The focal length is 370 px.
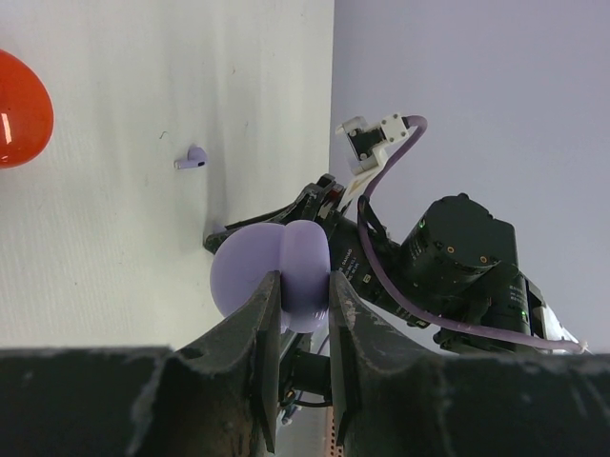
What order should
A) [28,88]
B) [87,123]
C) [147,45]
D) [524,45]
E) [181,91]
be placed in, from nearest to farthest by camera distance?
1. [28,88]
2. [87,123]
3. [147,45]
4. [181,91]
5. [524,45]

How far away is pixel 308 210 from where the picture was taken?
289 millimetres

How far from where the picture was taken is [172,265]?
300mm

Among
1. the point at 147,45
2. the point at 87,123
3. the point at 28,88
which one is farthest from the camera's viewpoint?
the point at 147,45

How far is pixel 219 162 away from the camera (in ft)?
1.155

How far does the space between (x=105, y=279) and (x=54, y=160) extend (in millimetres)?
80

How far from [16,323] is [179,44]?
0.213 m

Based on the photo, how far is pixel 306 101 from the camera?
577 millimetres

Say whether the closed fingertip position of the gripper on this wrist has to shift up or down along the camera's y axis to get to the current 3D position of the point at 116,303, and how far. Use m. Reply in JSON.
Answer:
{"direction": "down", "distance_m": 0.031}

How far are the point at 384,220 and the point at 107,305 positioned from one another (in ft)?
2.141

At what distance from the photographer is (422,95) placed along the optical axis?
720 mm

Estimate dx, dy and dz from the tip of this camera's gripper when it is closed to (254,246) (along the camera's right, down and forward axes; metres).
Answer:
(-0.021, -0.012, 0.006)

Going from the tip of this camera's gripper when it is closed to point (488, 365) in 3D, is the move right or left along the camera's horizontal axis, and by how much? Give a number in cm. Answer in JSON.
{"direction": "right", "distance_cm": 1.9}

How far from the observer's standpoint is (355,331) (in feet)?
0.285

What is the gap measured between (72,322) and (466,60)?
0.730 metres

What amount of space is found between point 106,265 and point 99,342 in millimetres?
50

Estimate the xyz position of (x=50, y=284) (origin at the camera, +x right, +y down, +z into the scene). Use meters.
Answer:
(-0.140, 0.030, 0.198)

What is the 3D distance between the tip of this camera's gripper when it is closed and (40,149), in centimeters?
13.4

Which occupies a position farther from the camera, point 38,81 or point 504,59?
point 504,59

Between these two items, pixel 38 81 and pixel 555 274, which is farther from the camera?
pixel 555 274

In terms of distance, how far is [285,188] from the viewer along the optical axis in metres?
0.534

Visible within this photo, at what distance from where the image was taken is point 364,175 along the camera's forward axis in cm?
27.9

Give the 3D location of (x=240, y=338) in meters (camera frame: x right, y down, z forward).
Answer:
(-0.015, 0.024, 0.082)

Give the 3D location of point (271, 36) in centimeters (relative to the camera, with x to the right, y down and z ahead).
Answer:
(-4.6, -22.3, 43.0)

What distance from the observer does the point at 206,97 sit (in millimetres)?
319

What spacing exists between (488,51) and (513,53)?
42 millimetres

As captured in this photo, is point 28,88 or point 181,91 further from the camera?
point 181,91
